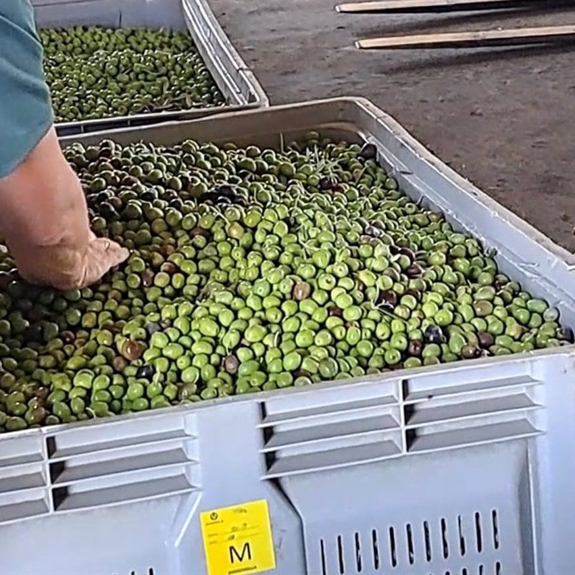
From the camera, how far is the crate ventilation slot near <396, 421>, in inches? 104.1 inches
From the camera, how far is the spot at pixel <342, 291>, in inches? 118.6 inches
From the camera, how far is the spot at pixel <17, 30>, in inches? 96.0 inches
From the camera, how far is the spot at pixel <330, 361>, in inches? 113.3 inches
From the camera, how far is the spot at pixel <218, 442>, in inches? 102.8 inches
